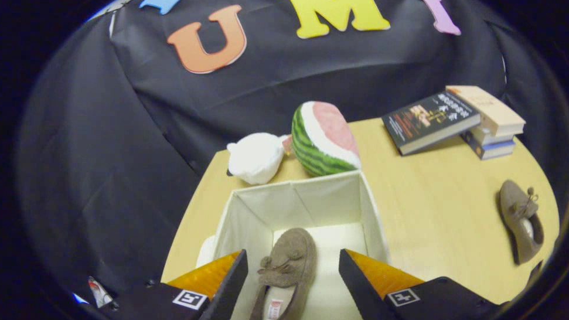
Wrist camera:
[request] From this vantage point, how far off is the watermelon-slice plush @ (324, 138), in inches? A rough figure will do. Just the number.
[reply] 15
[request] distance from camera to the white plush toy @ (256, 157), in inches? A rough figure will do. Just the number.
[reply] 18
[request] Estimate depth: point (319, 91). (in inches) A rough figure will do. Just the number.
[reply] 26
[request] closer to camera: point (138, 180) or point (363, 143)?
[reply] point (363, 143)
